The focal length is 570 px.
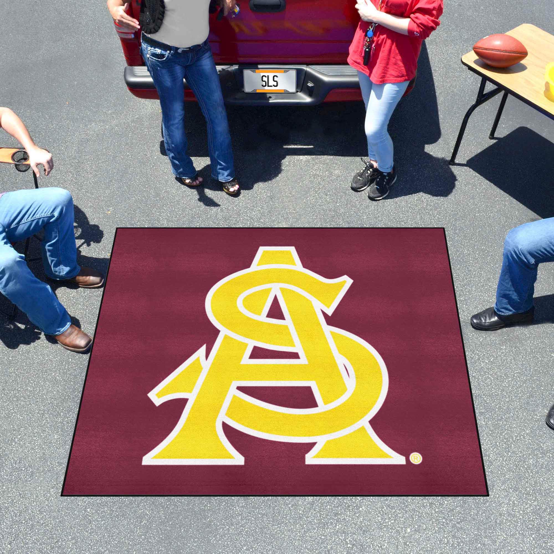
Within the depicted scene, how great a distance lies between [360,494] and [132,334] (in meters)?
1.56

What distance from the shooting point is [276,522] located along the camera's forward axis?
9.02 feet

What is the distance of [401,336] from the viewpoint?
3336 mm

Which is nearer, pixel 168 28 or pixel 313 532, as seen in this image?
pixel 313 532

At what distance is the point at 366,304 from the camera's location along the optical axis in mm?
3463

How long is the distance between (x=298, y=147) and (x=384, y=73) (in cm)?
113

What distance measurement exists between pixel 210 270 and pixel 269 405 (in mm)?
990

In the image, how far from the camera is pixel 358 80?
12.1ft

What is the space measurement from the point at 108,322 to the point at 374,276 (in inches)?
65.2

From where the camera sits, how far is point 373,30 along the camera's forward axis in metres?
3.28

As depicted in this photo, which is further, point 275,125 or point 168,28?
point 275,125

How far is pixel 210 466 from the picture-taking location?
2.89 metres

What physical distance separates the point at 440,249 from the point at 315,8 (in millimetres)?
1723

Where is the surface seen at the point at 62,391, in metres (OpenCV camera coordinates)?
(-1.20, 0.64, 3.20)

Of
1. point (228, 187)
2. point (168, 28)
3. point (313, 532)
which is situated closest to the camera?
point (313, 532)

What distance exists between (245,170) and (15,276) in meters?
1.84

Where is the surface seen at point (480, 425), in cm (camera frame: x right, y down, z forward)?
(108, 79, 303)

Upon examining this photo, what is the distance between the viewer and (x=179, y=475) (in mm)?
2869

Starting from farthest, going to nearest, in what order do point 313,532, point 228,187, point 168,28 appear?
point 228,187
point 168,28
point 313,532

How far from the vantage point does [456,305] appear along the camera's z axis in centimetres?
349

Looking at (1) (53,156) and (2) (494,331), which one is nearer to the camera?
(2) (494,331)

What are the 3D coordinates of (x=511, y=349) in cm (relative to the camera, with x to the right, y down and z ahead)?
(136, 42, 331)

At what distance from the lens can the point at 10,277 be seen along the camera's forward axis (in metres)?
3.00
